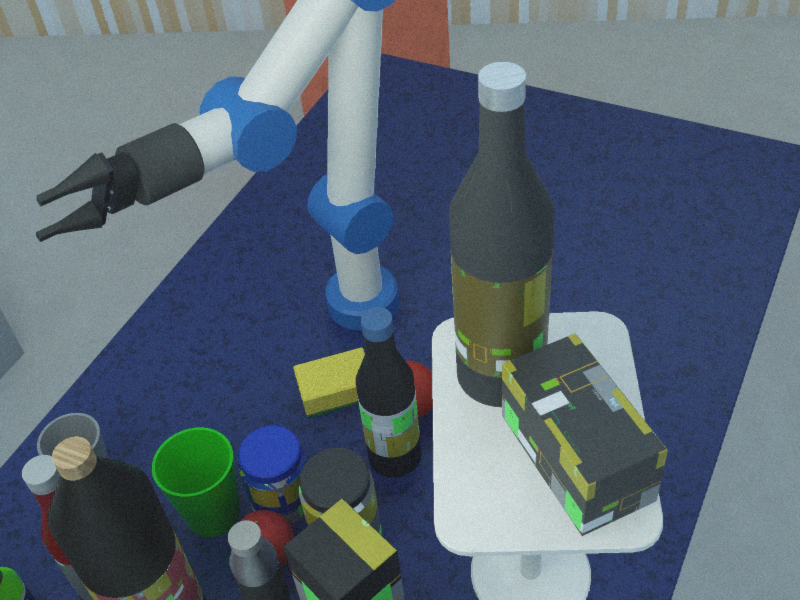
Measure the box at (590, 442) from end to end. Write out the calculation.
Physical size ≈ 14.1 cm
Edges: (531, 352), (636, 510)
Apparent size = √((636 - 531)² + (510 - 352)²) = 190 px
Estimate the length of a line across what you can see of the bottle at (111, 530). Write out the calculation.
Physical size ≈ 8.3 cm
Edges: (64, 553), (161, 507)
Apparent size = √((161 - 64)² + (553 - 507)²) = 107 px
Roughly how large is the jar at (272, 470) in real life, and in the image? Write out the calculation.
Physical size ≈ 8.7 cm
Edges: (272, 426), (272, 510)
Apparent size = 510 - 426 = 84 px
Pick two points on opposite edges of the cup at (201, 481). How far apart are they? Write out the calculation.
Physical size ≈ 7.9 cm
Edges: (172, 504), (233, 458)
Apparent size = √((233 - 172)² + (504 - 458)²) = 76 px
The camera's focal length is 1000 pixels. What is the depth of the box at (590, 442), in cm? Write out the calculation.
Depth = focal length × physical size / apparent size = 1000 × 14.1 / 190 = 74.2 cm
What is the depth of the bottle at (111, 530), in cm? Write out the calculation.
Depth = focal length × physical size / apparent size = 1000 × 8.3 / 107 = 77.6 cm
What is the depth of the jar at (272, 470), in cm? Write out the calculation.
Depth = focal length × physical size / apparent size = 1000 × 8.7 / 84 = 103.6 cm
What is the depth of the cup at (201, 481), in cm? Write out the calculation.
Depth = focal length × physical size / apparent size = 1000 × 7.9 / 76 = 103.9 cm
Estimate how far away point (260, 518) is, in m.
1.012
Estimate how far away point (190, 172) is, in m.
0.955
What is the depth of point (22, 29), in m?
3.505
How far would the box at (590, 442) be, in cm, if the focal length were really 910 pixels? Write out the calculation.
Depth = focal length × physical size / apparent size = 910 × 14.1 / 190 = 67.5 cm
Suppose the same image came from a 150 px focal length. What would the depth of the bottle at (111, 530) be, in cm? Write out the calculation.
Depth = focal length × physical size / apparent size = 150 × 8.3 / 107 = 11.6 cm
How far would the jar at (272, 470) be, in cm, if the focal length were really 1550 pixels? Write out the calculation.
Depth = focal length × physical size / apparent size = 1550 × 8.7 / 84 = 160.5 cm
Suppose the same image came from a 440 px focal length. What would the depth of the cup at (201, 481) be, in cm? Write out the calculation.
Depth = focal length × physical size / apparent size = 440 × 7.9 / 76 = 45.7 cm
